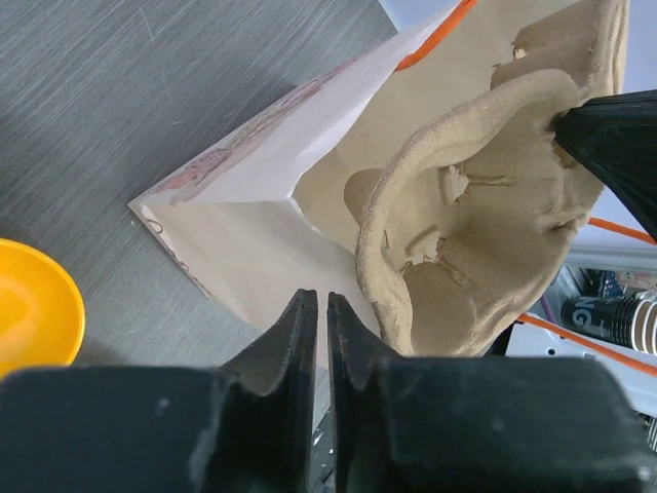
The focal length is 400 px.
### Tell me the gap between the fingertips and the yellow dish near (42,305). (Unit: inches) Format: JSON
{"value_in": 9.4}

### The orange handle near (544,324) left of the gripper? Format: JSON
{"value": false}

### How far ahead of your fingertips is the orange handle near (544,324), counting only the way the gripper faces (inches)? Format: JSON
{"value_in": 4.1}

